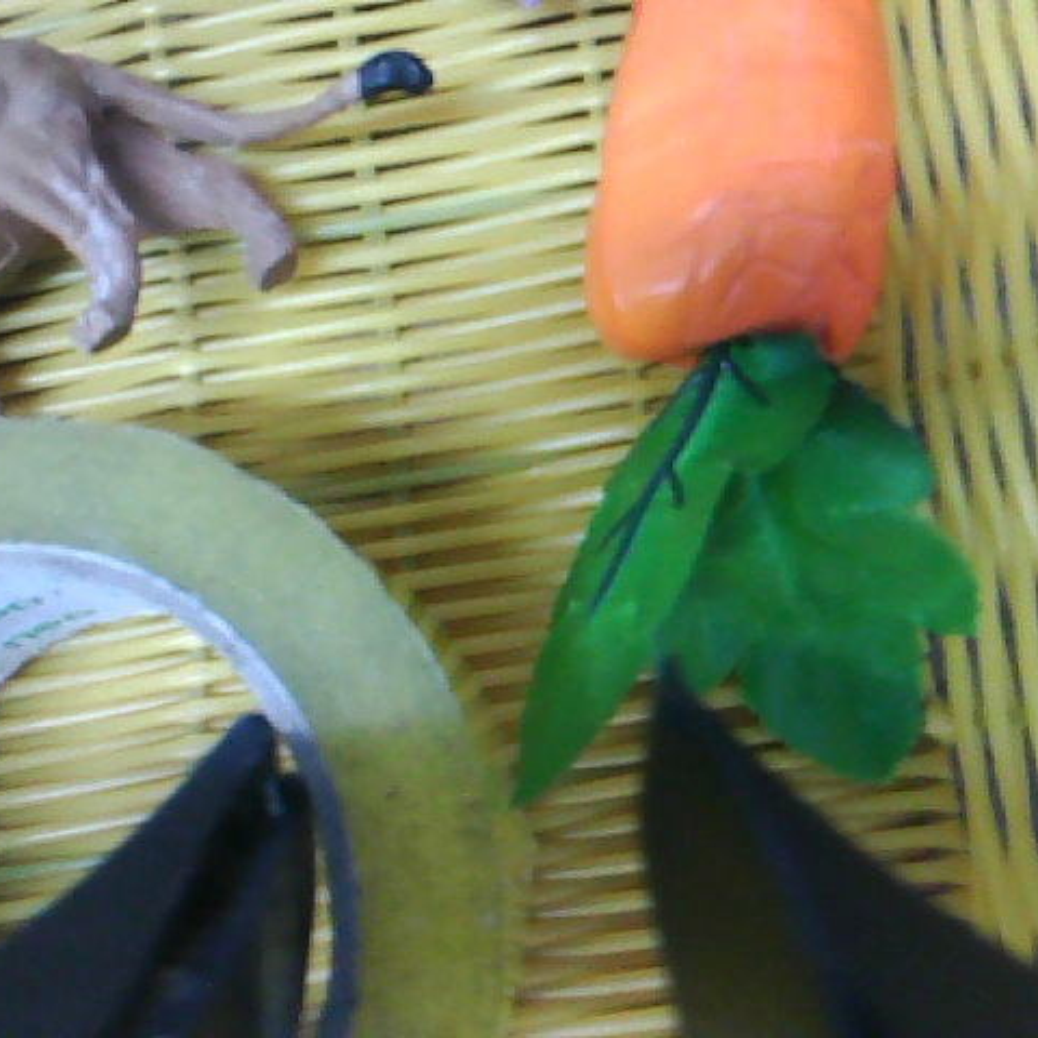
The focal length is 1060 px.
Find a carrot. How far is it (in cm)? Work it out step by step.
Position in the image: (747, 167)
Edges: (600, 183), (894, 183)
Span in the image = 894 - 600 = 294 px
Physical span: about 3.8 cm
Depth = focal length * physical span / span in the image = 1060 * 3.8 / 294 = 13.7 cm
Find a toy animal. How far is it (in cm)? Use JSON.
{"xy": [20, 145], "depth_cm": 15.5}
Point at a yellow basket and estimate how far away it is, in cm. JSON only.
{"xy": [424, 388], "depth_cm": 17.3}
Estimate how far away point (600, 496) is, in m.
0.166
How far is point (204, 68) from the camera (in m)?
0.180
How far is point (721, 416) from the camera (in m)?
0.131
